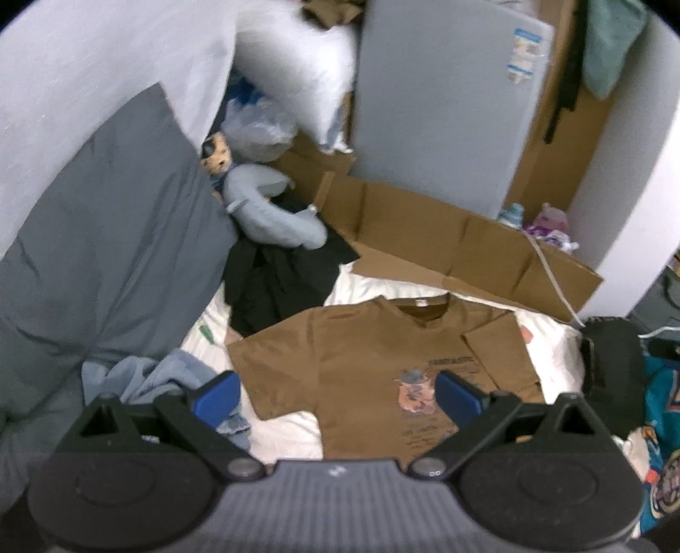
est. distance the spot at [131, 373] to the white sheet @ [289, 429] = 0.294m
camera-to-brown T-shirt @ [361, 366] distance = 0.631m
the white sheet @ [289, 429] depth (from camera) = 0.532m
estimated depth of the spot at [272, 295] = 0.667m
